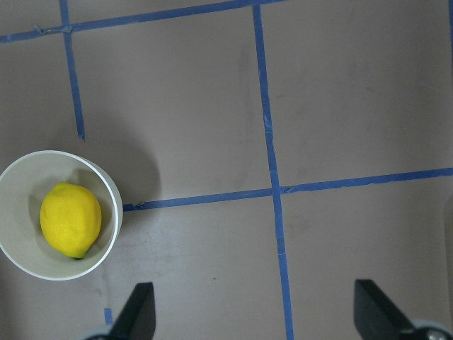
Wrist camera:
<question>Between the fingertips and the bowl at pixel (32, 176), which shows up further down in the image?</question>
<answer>the fingertips</answer>
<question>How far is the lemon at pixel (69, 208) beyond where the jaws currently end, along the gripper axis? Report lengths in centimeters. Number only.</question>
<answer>22.0</answer>
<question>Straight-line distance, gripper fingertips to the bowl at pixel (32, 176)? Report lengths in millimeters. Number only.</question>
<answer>354</answer>
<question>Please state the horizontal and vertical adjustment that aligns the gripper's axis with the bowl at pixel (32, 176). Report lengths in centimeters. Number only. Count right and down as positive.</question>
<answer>[-25.3, -2.2]</answer>
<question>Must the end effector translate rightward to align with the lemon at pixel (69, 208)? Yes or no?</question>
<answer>no</answer>
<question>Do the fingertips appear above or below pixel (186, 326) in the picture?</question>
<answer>above</answer>
